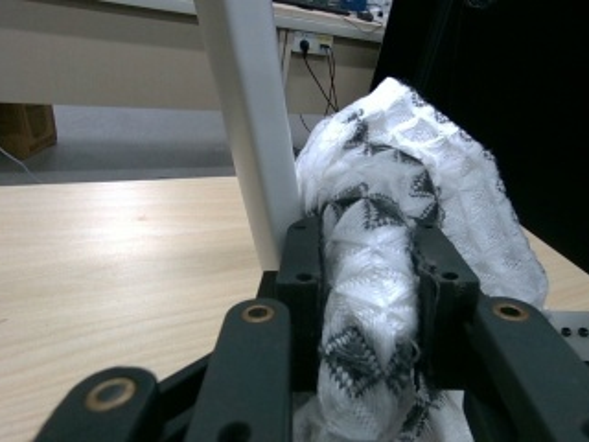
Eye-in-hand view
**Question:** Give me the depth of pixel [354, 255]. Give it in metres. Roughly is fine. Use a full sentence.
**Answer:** In this image, the depth of pixel [354, 255] is roughly 0.09 m.

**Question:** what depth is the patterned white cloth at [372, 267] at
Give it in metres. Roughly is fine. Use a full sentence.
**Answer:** The patterned white cloth at [372, 267] appears at a camera distance of 0.08 m.

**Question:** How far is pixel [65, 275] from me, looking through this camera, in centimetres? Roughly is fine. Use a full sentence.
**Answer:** The distance between the lens and pixel [65, 275] is 36 cm.

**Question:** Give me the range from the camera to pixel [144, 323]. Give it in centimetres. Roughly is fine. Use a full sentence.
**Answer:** Measured from the camera, pixel [144, 323] is 33 cm away.

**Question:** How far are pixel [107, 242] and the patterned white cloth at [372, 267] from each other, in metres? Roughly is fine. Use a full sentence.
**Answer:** The vector from pixel [107, 242] to the patterned white cloth at [372, 267] has a length of 0.38 m.

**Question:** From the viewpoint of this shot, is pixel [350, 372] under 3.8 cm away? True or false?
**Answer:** false

